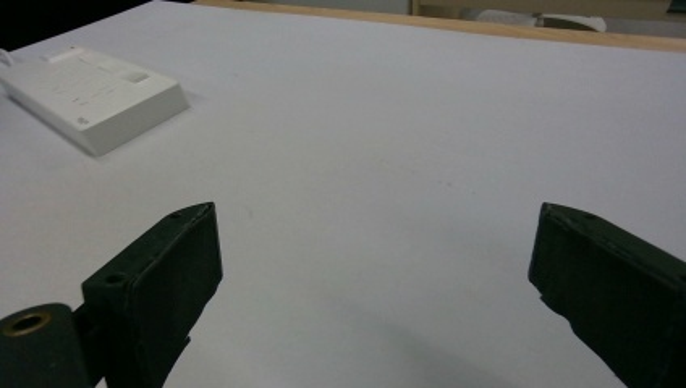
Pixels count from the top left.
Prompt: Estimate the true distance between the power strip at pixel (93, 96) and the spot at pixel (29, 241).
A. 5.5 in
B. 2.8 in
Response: A.

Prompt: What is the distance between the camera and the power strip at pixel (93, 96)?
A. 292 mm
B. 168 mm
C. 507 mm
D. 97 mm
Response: A.

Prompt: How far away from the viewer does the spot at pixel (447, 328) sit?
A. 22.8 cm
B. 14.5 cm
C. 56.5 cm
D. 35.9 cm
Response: B.

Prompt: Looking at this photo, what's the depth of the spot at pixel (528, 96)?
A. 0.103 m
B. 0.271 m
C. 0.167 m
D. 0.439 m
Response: B.

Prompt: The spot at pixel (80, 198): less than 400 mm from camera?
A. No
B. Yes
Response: B.

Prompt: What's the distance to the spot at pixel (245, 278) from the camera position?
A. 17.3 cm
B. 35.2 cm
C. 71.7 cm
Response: A.

